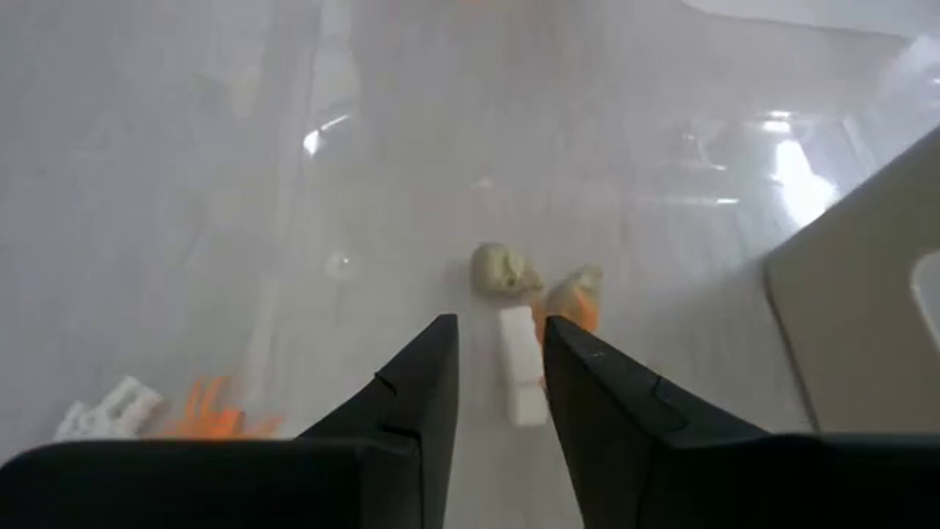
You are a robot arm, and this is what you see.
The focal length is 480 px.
- Break down the path from the hand to the small white bar-shaped trinket @ x=517, y=365 into its three gripper-frame parts.
- 0.2 in to the right, 1.0 in down and 1.2 in forward
- What's the distance to the tan skull-like trinket @ x=503, y=268 from the camera position?
- 6.3 in
